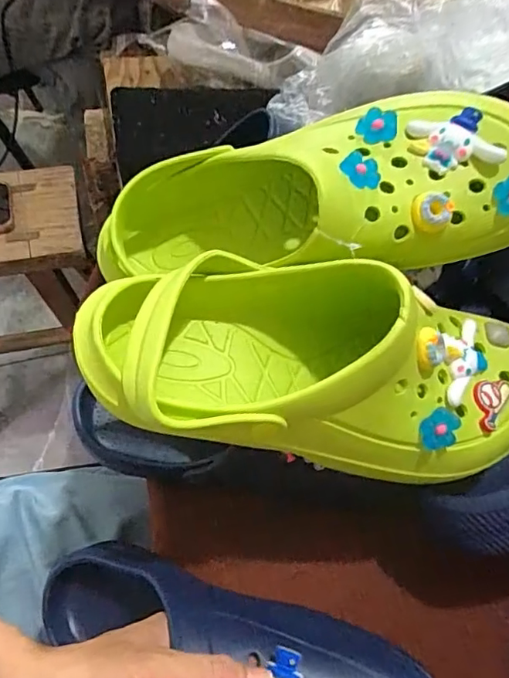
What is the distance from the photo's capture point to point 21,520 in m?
0.453

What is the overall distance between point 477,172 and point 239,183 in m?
0.157

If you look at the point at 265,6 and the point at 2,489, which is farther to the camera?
the point at 265,6

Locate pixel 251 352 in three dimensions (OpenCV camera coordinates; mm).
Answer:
(-2, 9, 325)

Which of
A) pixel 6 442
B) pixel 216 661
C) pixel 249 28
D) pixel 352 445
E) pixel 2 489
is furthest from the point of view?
pixel 6 442

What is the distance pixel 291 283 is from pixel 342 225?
0.146 ft

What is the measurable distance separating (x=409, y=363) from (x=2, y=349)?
909mm

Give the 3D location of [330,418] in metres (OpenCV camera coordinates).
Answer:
(0.040, 0.042, 0.276)

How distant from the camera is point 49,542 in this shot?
449 mm

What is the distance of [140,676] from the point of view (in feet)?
0.755

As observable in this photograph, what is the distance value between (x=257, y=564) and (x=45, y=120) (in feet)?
5.256

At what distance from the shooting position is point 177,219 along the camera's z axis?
38.9cm

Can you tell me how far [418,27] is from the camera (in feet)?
1.523

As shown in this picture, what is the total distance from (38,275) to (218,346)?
483 millimetres

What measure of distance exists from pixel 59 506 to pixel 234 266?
0.322 meters

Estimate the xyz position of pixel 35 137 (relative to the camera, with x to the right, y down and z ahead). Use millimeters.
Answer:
(-690, -628, 1634)

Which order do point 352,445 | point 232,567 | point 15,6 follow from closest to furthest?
point 352,445, point 232,567, point 15,6

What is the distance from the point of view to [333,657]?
0.279 meters

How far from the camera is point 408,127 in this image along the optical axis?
336 millimetres

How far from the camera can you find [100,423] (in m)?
0.401

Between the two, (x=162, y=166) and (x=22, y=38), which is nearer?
(x=162, y=166)

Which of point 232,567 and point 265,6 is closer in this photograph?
point 232,567

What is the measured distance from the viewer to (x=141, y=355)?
0.833ft
